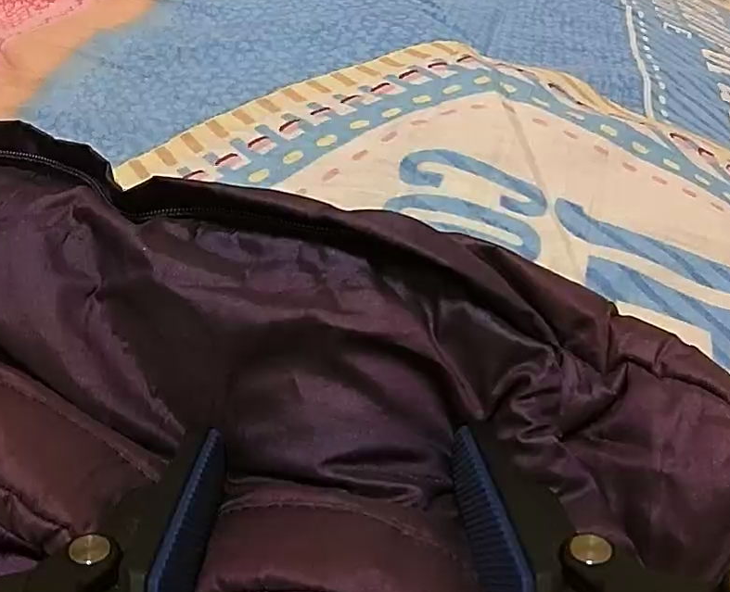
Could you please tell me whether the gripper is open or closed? The gripper is open, with a clear gap between its two jaws.
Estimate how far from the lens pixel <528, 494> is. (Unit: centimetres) approximately 8.6 cm
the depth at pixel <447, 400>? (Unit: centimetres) approximately 11.2 cm
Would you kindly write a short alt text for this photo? A gripper's blue-padded jaws over a dark purple padded item with a zipper, lying on a colorful patterned cloth with blue lettering.
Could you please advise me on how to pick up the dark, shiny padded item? Pinch a loose fold of the fabric gently and lift slowly, keeping clear of the zipper so that it doesn't snag.
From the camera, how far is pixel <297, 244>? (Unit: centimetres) approximately 13.0 cm
